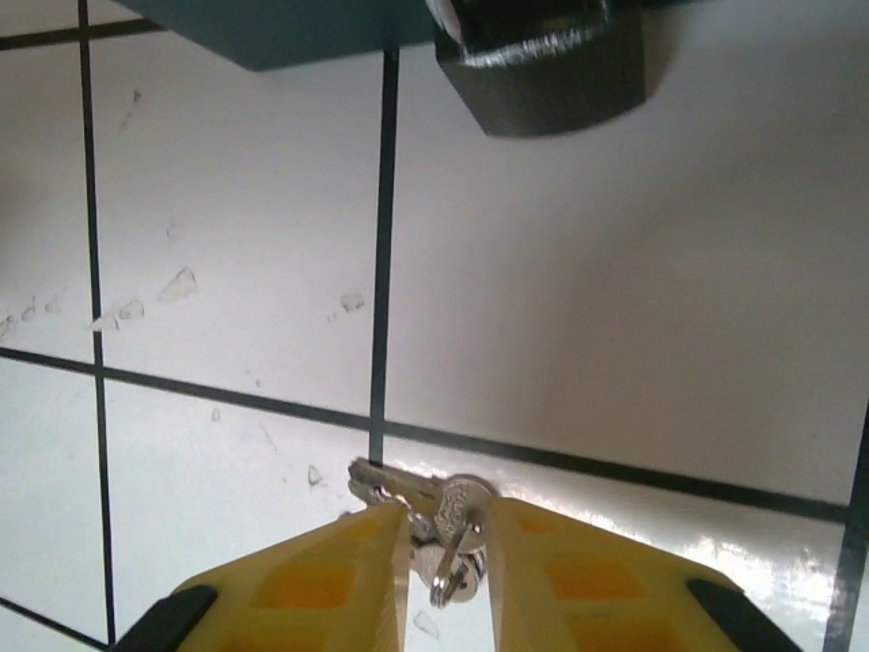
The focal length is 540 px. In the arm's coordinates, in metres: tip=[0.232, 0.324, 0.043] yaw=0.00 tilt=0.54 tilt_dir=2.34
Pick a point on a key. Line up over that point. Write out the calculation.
Key: pixel (441, 514)
Going straight down, the gripper lands at: (498, 471)
Offset right in the image ≈ -0.014 m
Offset up in the image ≈ -0.011 m
Image right, in the arm's axes = (cos(yaw), sin(yaw)) = (cos(0.00), sin(0.00)) = (1.000, 0.000)
Image up, in the arm's axes = (-sin(yaw), cos(yaw)) = (0.000, 1.000)
Move = offset right * image right + offset up * image up = -0.014 * (1.000, 0.000) + (-0.011) * (0.000, 1.000) = (-0.014, -0.011) m
Target = tip + move = (0.232, 0.324) + (-0.014, -0.011) = (0.218, 0.313) m
Length of the move = sqrt((-0.014)^2 + (-0.011)^2) = 0.018 m
Lined up already (within 0.02 m)? 0.018 < 0.02, so yes
